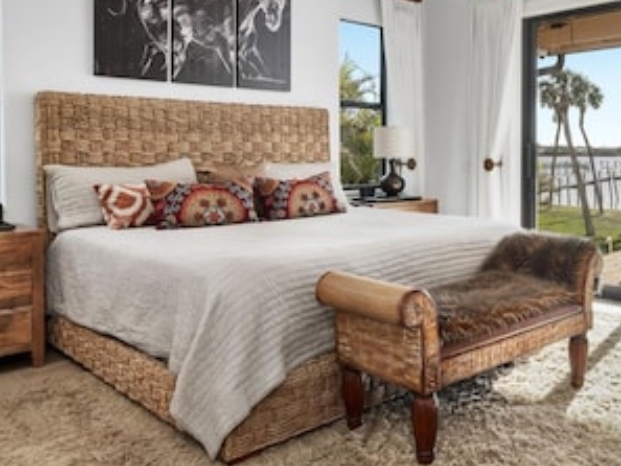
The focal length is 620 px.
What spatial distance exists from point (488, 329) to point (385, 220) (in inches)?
56.6

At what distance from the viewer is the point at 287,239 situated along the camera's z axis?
10.0ft

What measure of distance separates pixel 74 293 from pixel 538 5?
3821mm

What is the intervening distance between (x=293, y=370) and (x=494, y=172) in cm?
322

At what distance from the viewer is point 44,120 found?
391 cm

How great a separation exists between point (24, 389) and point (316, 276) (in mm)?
1651

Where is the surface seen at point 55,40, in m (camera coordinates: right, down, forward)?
(-1.48, -1.17, 3.98)

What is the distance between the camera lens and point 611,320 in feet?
12.4

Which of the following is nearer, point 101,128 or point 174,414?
point 174,414

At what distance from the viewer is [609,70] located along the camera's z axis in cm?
426

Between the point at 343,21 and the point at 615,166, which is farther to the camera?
the point at 343,21

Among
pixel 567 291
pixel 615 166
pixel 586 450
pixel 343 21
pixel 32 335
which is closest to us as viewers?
pixel 586 450

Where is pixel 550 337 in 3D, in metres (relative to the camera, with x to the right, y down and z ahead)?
(1.04, 0.46, 2.58)

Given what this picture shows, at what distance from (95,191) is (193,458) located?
1896 mm

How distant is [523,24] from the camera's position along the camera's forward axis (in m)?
4.85

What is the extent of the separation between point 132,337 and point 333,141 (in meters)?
2.72

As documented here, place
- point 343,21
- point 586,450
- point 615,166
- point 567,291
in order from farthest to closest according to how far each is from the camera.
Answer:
point 343,21 > point 615,166 > point 567,291 > point 586,450

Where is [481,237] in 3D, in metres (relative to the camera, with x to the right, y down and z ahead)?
(0.88, 0.02, 3.07)

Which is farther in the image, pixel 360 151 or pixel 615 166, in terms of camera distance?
pixel 360 151

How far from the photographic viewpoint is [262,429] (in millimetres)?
2416

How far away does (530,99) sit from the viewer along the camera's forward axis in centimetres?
492

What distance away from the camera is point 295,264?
2.46 metres

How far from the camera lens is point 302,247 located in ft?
8.89
